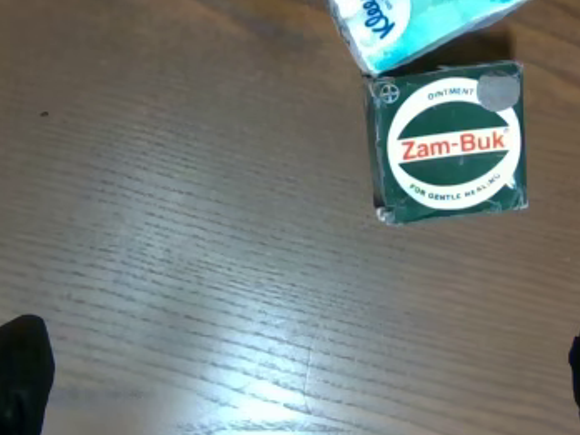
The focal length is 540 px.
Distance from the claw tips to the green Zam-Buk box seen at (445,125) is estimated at 14.8 centimetres.
